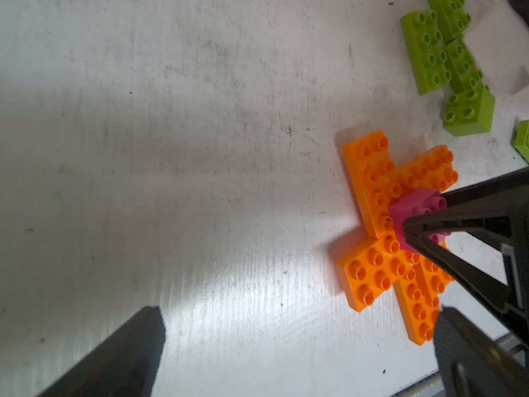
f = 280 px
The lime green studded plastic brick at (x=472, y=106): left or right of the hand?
I'm going with right.
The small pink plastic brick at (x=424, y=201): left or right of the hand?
I'm going with right.
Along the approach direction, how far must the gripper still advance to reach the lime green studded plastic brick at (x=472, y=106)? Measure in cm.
17.0cm from the fingertips.
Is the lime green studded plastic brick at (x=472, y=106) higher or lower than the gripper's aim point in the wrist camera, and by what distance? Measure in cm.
2.2cm up.
